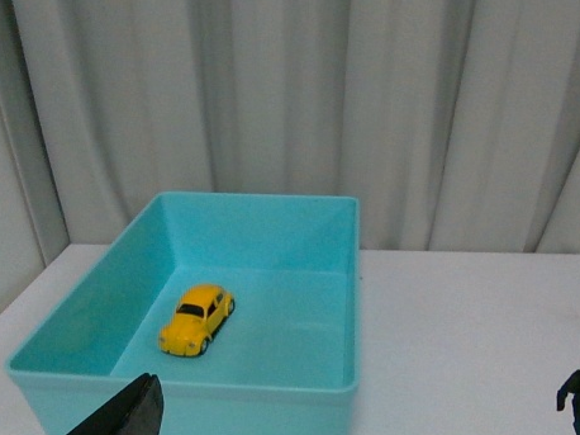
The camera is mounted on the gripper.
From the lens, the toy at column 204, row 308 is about 50 centimetres away.
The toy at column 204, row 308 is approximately 4 centimetres in width.
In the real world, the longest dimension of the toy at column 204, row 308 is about 9 centimetres.
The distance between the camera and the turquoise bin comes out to 60 centimetres.
